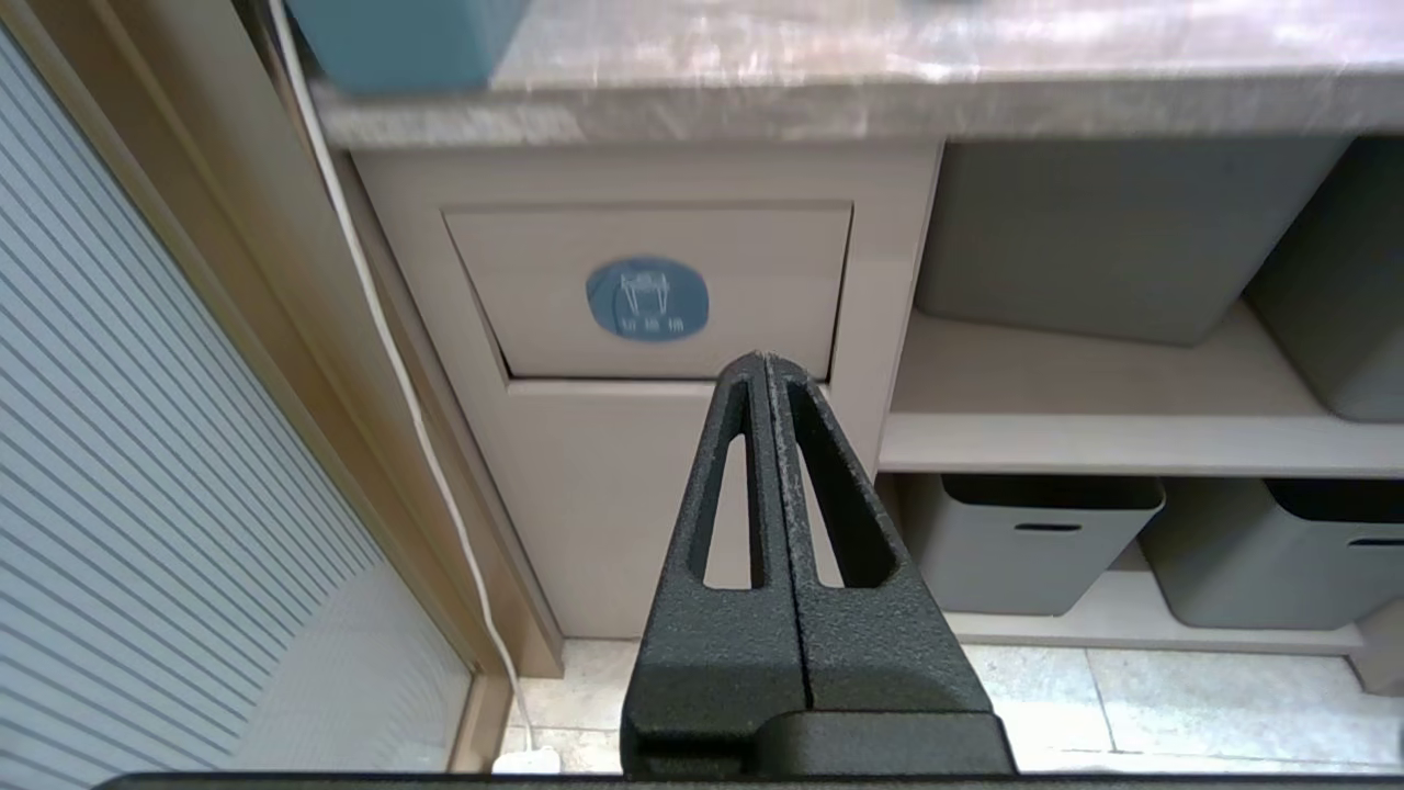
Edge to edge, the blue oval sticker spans 0.102 m.
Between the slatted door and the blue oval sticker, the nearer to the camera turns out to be the slatted door.
